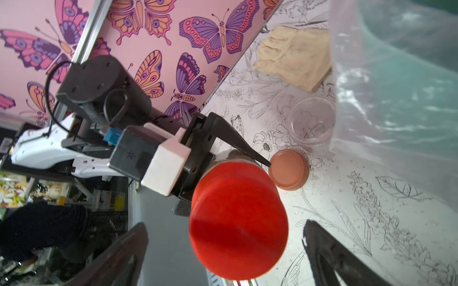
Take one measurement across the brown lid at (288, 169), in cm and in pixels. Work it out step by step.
Real span: about 8.1 cm
Endpoints: (284, 189), (294, 150)
Span in the image = sqrt((294 - 284)^2 + (189 - 150)^2) = 40 px
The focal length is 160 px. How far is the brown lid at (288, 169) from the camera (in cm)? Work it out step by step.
Depth = focal length * real span / span in the image = 160 * 8.1 / 40 = 32.4 cm
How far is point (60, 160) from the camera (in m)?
0.320
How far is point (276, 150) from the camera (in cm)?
39.4
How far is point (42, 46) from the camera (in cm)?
43.7
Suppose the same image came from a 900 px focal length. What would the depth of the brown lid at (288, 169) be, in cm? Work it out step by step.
Depth = focal length * real span / span in the image = 900 * 8.1 / 40 = 182.2 cm
